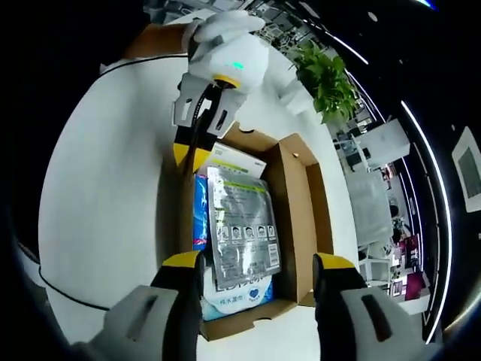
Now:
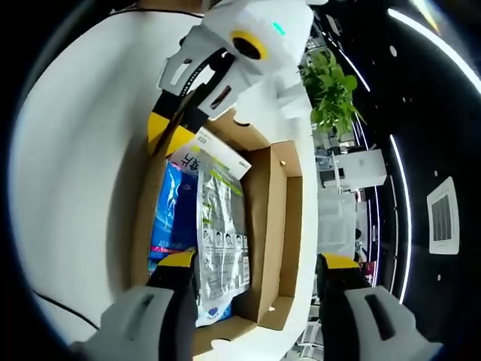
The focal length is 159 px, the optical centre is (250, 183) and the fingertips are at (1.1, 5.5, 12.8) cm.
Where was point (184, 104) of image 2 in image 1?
[197, 129]
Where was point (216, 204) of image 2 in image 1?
[231, 205]
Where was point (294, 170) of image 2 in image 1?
[308, 159]
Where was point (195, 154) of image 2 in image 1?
[216, 164]
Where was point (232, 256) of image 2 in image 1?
[254, 245]
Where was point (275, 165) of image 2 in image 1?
[288, 159]
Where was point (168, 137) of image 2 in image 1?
[191, 158]
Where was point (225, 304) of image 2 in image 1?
[263, 285]
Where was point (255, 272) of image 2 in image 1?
[287, 256]
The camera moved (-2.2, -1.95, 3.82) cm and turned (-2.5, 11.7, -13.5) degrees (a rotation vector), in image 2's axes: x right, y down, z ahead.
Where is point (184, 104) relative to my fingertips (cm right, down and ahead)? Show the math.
Same point in image 1: (197, 129)
Lens distortion: too large to triangulate
Depth by eye ≈ 13.4 cm
Right of the camera ≈ -6.6 cm
Down from the camera ≈ -7.8 cm
From the fingertips = (right, down, depth) − fingertips = (-6.6, -7.8, 13.4) − (1.1, 5.5, 12.8) = (-7.7, -13.3, 0.6) cm
Is that point where the fingertips would close? no
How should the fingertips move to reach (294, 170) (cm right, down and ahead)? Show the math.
Same point in image 1: (308, 159)
Lens distortion: too large to triangulate
Depth by eye ≈ 35.6 cm
Right of the camera ≈ 10.0 cm
Down from the camera ≈ -3.0 cm
From the fingertips = (right, down, depth) − fingertips = (10.0, -3.0, 35.6) − (1.1, 5.5, 12.8) = (8.9, -8.5, 22.8) cm
Is that point where the fingertips would close? no
